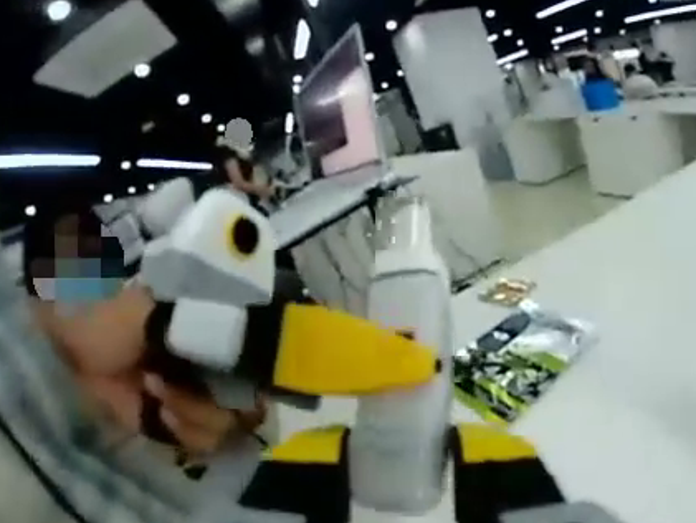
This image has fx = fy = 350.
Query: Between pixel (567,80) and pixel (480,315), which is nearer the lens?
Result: pixel (480,315)
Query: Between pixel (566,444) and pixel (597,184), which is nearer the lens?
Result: pixel (566,444)
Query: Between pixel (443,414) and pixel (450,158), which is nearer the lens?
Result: pixel (443,414)
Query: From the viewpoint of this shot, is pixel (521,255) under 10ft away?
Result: yes
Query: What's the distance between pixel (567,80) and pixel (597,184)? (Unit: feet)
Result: 9.8
